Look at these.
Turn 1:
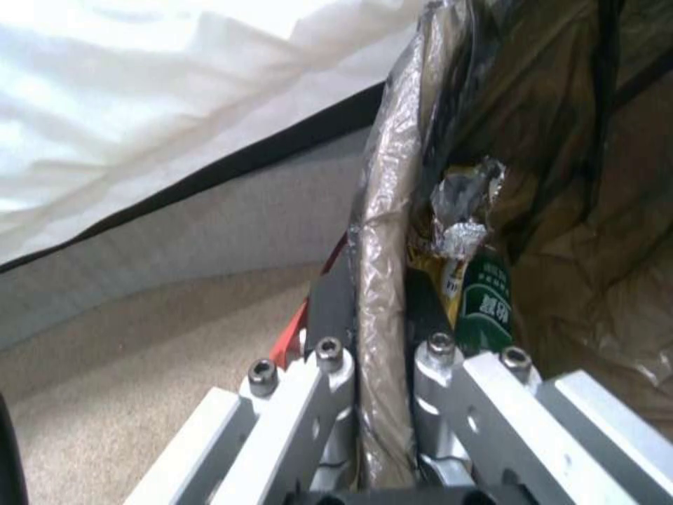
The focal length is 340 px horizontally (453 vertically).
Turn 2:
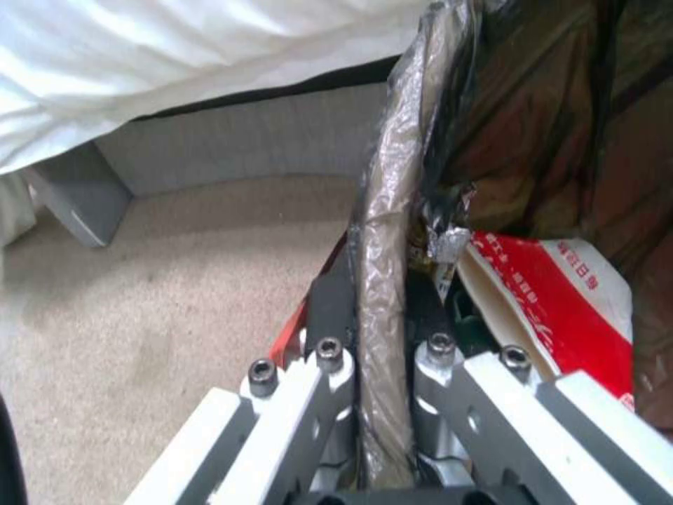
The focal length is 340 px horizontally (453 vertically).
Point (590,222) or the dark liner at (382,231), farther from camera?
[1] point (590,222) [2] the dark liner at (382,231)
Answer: [1]
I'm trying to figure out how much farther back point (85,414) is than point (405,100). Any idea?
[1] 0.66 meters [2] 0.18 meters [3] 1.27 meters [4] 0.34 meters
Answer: [4]
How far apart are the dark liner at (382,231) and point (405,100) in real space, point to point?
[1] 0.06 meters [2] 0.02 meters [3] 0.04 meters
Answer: [3]
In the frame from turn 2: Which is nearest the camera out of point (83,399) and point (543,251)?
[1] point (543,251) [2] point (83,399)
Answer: [1]
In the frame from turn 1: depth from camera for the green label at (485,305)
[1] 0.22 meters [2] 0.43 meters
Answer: [1]
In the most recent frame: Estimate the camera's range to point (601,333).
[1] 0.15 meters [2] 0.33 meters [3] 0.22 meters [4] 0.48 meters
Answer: [3]
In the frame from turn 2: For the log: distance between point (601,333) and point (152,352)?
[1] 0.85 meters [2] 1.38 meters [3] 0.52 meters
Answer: [3]
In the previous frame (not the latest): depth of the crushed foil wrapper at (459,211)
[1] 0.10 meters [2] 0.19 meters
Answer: [2]
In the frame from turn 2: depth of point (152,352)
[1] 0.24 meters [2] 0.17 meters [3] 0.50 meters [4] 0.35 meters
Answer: [3]
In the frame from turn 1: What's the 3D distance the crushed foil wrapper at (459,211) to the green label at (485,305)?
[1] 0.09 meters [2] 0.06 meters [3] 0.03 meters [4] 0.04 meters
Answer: [2]
